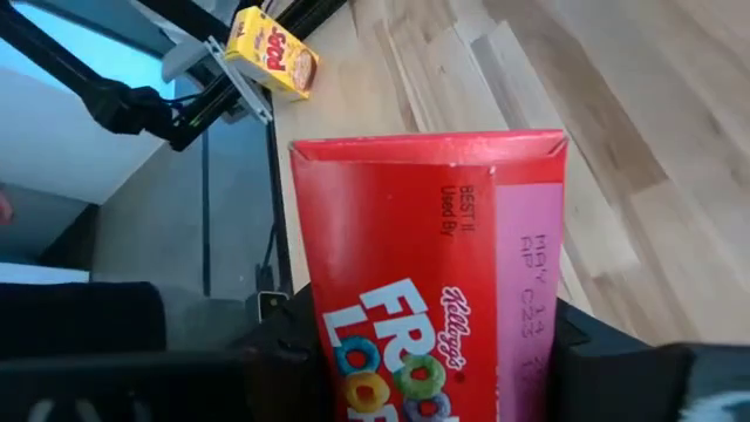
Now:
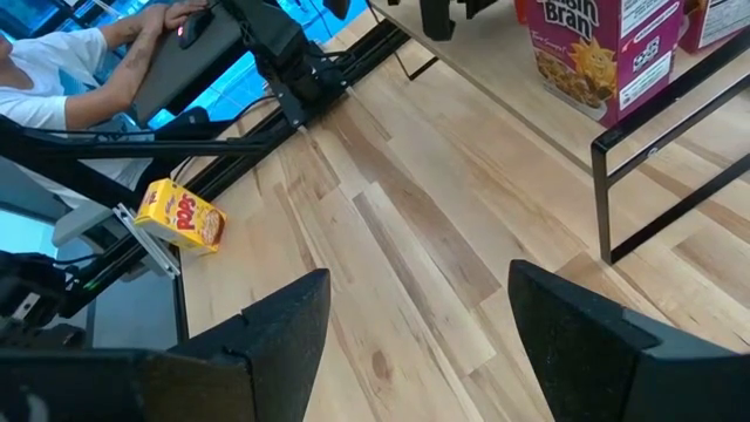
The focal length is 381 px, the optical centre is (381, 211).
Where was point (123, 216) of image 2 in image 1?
[215, 51]
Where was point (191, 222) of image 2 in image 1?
[282, 61]
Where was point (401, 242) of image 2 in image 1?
[529, 104]
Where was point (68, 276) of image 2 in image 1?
[174, 112]
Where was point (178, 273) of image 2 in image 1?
[271, 119]
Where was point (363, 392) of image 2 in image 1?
hidden
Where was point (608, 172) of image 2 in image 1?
out of view
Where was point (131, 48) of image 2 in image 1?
out of view
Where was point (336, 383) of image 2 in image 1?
hidden
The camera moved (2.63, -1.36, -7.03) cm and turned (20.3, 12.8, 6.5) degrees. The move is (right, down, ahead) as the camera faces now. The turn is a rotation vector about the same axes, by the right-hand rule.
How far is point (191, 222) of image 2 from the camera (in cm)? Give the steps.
Match in image 1: (282, 61)
Lens distortion: small
Corrected for the turn = (282, 61) rotated by (-20.3, -12.8, -6.5) degrees = (184, 214)
Shift in y = 214 - 222 = -8 px, too small to triangulate
Estimated depth ≈ 59.5 cm
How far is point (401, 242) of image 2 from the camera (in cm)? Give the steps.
Match in image 1: (529, 104)
Lens distortion: small
Corrected for the turn = (529, 104) rotated by (-20.3, -12.8, -6.5) degrees = (429, 234)
Shift in x = 429 - 401 = 28 px
Pixels from centre = 429 - 381 = 48 px
Depth = (focal length × move right - pixels from centre × move ahead) / shift = (381 × 2.63 - 48 × (-7.03)) / 28 = (1002.03 - (-337.44)) / 28 = 1339.47 / 28 = 47.8 cm
